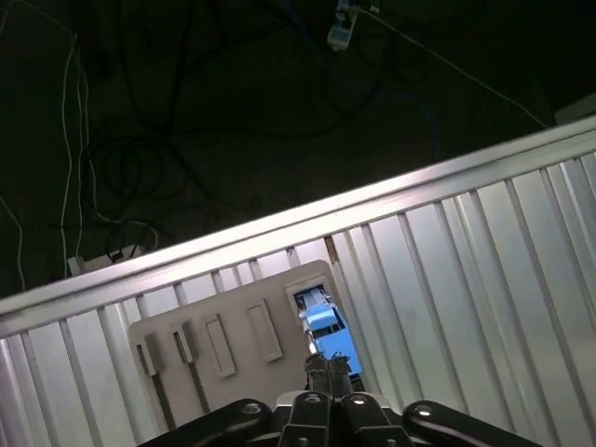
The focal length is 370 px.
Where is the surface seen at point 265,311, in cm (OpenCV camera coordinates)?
(-3.1, 8.0, 35.2)

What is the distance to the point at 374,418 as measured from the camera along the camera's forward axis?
102 millimetres

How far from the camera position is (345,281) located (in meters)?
0.38

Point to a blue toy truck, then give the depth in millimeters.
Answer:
[325, 328], 216 millimeters

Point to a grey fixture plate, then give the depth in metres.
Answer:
(223, 347), 0.353 metres

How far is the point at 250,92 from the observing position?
1205mm

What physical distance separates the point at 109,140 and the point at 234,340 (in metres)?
1.08

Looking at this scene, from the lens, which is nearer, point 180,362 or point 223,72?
point 180,362

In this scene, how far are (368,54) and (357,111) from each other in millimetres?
198

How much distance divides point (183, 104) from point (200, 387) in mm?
1048

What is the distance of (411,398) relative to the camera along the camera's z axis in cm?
37.1

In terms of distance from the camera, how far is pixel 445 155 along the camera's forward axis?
1.23m

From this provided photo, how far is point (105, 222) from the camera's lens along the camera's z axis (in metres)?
1.19

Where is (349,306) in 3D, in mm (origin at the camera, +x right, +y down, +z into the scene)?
(53, 80, 375)

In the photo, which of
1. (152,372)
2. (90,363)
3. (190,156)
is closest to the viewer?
(152,372)

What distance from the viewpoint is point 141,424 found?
0.36m

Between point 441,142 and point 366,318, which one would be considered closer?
point 366,318

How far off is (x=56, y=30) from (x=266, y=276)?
4.345 ft

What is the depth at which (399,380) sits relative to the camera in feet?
1.22
